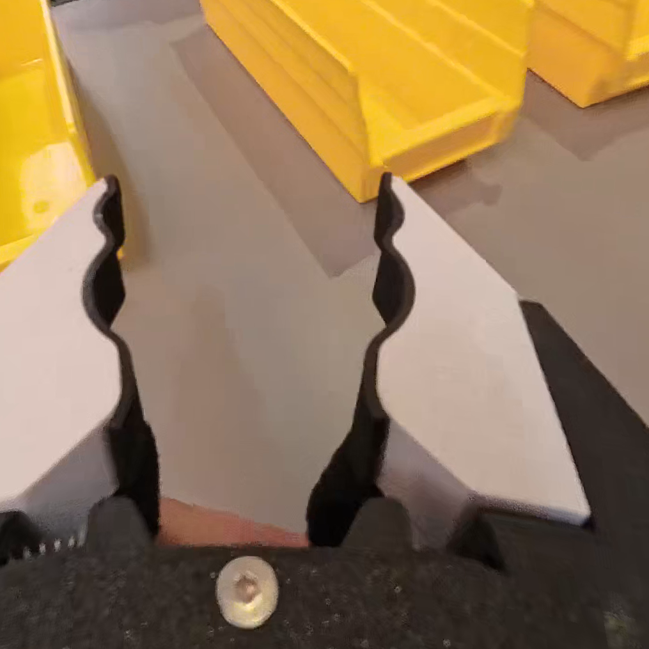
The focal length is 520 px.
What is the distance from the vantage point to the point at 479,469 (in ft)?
0.24

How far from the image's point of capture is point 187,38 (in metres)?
0.41

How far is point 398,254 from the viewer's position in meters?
0.10

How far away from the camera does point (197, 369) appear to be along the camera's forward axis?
0.857 ft

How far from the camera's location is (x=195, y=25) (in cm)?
42.1

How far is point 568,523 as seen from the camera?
0.07 metres

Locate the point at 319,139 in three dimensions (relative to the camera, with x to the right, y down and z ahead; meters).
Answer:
(-0.005, -0.118, 0.310)

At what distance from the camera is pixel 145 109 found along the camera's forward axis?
1.195 feet

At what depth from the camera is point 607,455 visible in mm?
76

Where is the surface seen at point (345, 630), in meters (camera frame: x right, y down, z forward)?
(0.001, 0.027, 0.054)

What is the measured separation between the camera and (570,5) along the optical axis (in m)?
0.31
